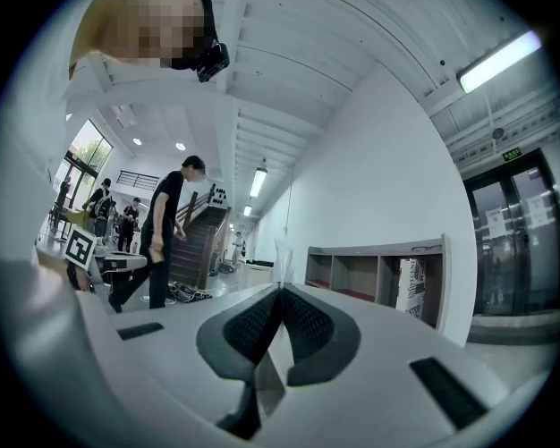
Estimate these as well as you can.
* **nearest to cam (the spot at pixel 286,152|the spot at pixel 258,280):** spot at pixel 258,280
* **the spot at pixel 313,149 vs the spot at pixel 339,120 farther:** spot at pixel 313,149
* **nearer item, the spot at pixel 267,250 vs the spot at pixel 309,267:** spot at pixel 309,267
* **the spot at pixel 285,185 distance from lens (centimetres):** 270
